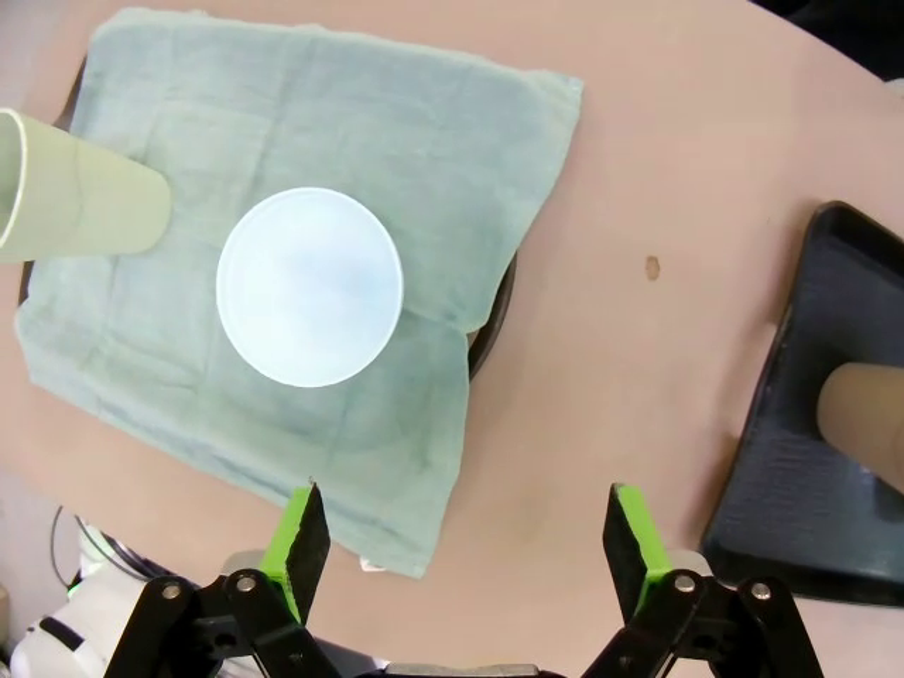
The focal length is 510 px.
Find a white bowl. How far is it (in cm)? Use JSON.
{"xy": [308, 271], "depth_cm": 28.1}
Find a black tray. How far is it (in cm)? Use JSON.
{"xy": [801, 516], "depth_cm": 33.0}
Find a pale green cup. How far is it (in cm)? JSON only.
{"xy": [76, 198], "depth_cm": 22.6}
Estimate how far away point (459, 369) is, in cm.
30.2
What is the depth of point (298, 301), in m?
0.283
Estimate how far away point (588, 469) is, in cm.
34.1
